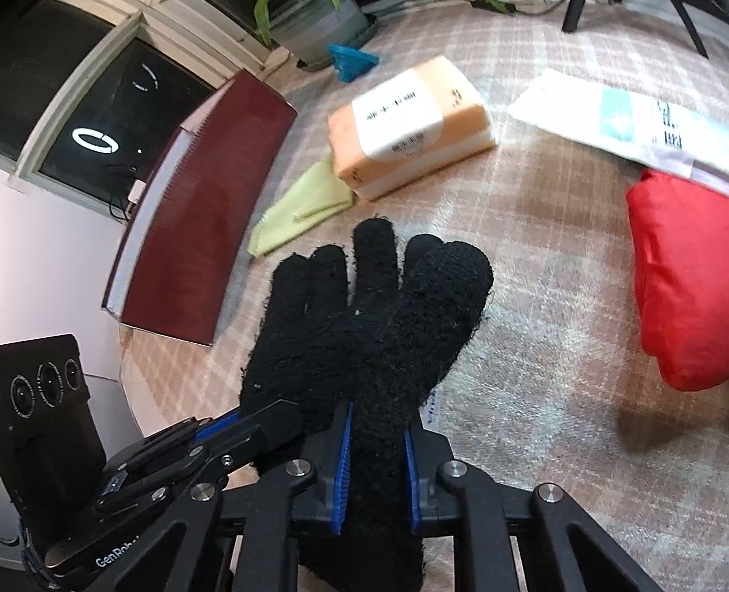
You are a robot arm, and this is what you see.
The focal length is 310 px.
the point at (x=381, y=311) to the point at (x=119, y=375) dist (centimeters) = 62
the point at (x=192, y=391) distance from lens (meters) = 0.29
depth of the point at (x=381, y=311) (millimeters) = 147
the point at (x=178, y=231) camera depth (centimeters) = 25
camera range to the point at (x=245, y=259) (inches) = 12
